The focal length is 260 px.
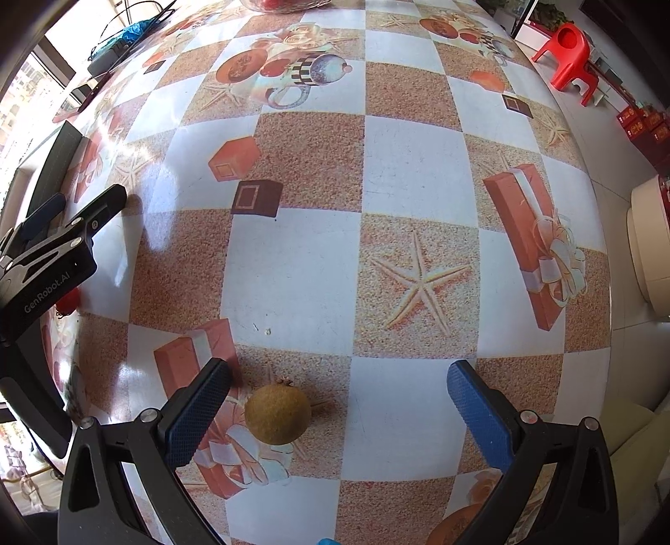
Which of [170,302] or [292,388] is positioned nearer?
[292,388]

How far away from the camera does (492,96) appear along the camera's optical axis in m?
0.151

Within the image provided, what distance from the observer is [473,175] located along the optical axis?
0.461 ft

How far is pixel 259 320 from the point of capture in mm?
130

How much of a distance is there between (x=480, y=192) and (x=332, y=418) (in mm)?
161

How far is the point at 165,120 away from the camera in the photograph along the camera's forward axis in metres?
0.150

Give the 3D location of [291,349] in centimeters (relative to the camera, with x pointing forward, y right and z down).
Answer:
(12.8, -2.4, 3.2)

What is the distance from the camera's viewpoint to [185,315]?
0.429 ft

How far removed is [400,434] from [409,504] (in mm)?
56

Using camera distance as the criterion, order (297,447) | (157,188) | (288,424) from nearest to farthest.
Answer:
(288,424), (297,447), (157,188)

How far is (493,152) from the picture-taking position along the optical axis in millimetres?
144

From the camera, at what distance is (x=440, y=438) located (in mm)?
121

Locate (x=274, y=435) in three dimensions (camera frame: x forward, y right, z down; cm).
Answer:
(9.8, -2.8, 6.6)

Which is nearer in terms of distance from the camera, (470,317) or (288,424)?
(288,424)

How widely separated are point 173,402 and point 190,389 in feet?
0.037

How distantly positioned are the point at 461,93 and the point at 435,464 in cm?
27.1

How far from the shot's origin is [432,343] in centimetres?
12.8
